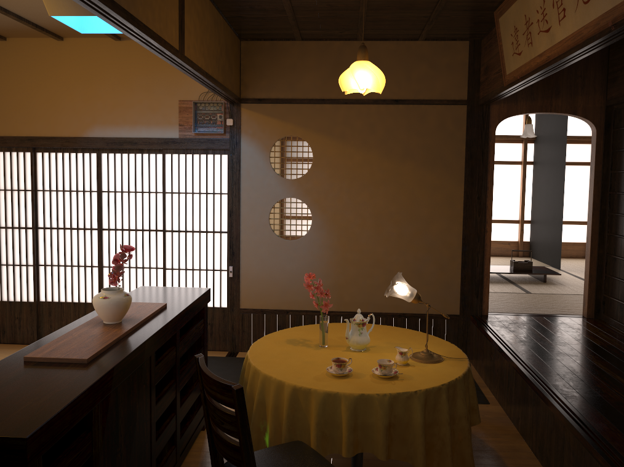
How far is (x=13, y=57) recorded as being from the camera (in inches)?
208

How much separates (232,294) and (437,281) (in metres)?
2.00

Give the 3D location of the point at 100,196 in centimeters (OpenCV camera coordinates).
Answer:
(-211, -37, 543)

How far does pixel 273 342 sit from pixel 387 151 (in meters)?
2.45

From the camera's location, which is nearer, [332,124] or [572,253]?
[332,124]

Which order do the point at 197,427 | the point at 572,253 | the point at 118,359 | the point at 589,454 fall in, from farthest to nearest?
the point at 572,253, the point at 197,427, the point at 589,454, the point at 118,359

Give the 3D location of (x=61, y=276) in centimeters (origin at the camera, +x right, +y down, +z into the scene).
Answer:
(-351, 61, 767)

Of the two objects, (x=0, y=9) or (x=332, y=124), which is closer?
(x=0, y=9)

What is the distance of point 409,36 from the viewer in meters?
4.95

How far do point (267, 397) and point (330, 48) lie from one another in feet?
11.3

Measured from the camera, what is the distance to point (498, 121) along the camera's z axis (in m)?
5.09

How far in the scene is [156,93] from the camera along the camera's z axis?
17.2ft

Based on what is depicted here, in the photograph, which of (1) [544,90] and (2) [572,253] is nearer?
(1) [544,90]

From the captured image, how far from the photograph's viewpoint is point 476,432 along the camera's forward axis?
12.5 feet

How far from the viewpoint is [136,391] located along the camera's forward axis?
2.49 meters

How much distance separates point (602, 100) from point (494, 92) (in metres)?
1.26

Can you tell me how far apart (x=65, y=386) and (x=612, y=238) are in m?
4.77

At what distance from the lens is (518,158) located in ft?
43.8

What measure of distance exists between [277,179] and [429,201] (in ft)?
4.81

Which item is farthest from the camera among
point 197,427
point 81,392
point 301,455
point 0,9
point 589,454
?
point 0,9

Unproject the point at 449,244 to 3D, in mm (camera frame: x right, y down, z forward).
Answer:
(1317, 102, 5231)

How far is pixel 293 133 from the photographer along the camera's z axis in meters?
5.21

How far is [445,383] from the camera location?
2822mm
